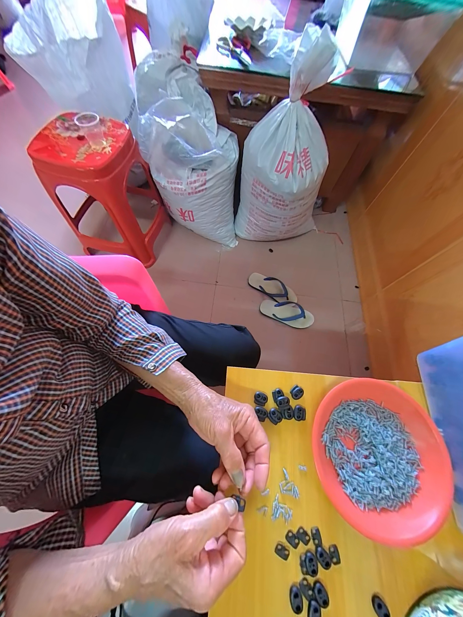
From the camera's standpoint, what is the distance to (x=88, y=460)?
1.095 ft

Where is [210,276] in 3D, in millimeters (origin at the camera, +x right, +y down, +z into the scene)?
(-97, -145, 969)

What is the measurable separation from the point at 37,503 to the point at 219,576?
1.049ft

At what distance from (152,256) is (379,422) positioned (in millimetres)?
961

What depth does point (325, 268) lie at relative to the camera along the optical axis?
3.396ft

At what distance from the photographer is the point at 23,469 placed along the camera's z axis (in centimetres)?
27.0

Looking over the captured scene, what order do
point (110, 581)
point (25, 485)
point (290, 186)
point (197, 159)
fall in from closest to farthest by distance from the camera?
point (110, 581) → point (25, 485) → point (197, 159) → point (290, 186)

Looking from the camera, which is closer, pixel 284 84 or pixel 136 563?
pixel 136 563

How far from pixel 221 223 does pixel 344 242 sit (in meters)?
0.644

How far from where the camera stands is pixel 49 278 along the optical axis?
0.764 ft

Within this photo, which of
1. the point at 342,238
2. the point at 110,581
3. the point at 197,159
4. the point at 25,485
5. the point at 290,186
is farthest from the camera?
the point at 342,238

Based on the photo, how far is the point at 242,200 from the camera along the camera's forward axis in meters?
0.892

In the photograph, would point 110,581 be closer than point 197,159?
Yes

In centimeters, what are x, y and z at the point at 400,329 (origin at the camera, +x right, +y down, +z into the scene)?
(66.0, 8.2, 82.7)

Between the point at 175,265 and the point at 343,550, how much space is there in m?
0.963

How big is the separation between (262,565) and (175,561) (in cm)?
14.8

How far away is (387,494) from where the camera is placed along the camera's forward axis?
0.967ft

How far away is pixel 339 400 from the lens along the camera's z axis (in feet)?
1.114

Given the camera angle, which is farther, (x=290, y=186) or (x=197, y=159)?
(x=290, y=186)

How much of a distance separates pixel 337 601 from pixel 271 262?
96.4cm

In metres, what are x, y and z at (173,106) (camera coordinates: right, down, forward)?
(-0.185, -0.649, 0.680)

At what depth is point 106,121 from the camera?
0.667 m

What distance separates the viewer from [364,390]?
1.122ft
